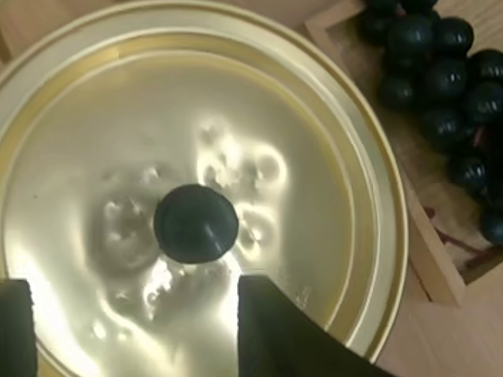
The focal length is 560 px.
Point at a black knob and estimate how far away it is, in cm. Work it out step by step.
Pixel: (195, 223)
Opposite edges: (156, 237), (235, 210)
Apparent size = √((235 - 156)² + (237 - 210)²) = 83 px
Real size ≈ 2.7 cm
Depth = focal length · real size / apparent size = 560 · 2.7 / 83 = 18.2 cm
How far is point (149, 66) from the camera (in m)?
0.210
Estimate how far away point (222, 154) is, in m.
0.208
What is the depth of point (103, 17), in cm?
20.2
